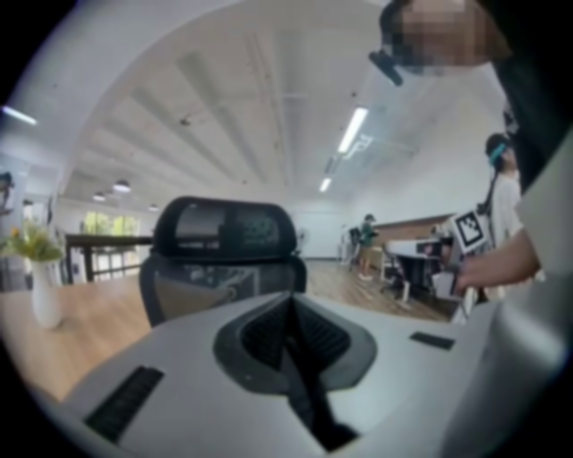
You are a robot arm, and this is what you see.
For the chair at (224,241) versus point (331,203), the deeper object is point (331,203).
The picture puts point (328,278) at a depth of 11.0 ft.
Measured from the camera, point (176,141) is 9.5 ft away.
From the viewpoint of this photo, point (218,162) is 14.7 ft away.
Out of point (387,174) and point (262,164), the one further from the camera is point (262,164).
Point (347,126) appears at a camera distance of 6.1 ft.
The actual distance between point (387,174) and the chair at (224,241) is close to 14.3 ft.
